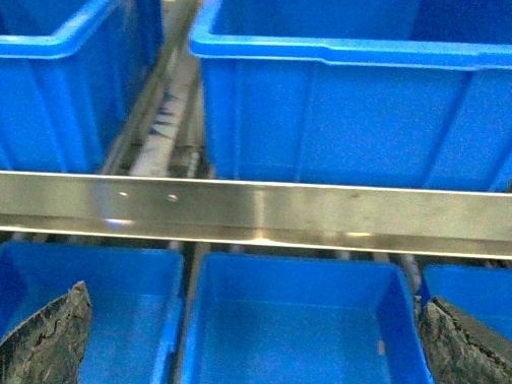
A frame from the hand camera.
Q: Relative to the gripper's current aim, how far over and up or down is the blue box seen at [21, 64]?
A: Left 19.3 cm, then up 0.5 cm.
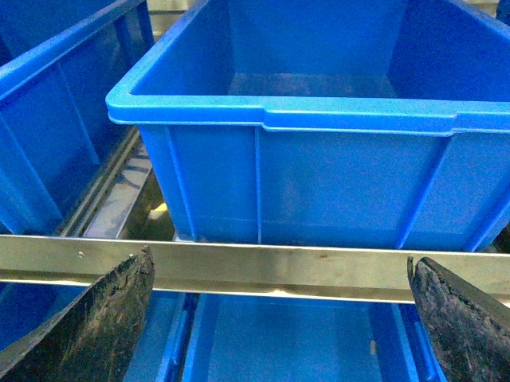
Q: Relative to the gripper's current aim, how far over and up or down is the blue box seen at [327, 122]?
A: Right 3.7 cm, then up 0.8 cm.
